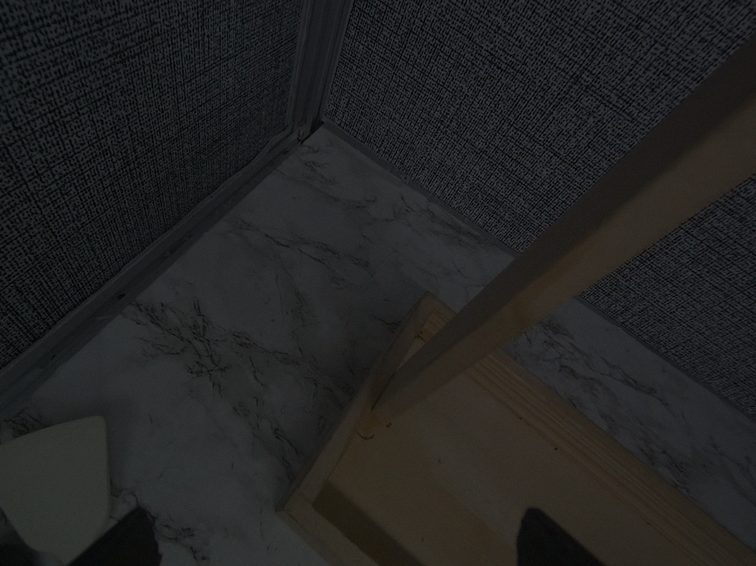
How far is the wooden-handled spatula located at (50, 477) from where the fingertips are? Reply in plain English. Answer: Around 24.6 cm to the wooden-handled spatula located at (50, 477).
